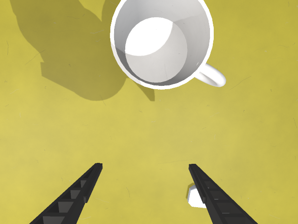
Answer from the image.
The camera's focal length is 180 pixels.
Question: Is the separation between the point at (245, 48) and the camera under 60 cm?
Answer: yes

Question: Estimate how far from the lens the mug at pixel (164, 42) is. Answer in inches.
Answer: 8.9 in

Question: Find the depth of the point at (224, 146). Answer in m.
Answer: 0.257 m

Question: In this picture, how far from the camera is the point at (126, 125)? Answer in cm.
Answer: 24.9 cm

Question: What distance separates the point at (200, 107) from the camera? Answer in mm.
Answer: 246 mm

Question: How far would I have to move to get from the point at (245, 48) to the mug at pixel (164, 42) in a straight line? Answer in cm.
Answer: 10.4 cm

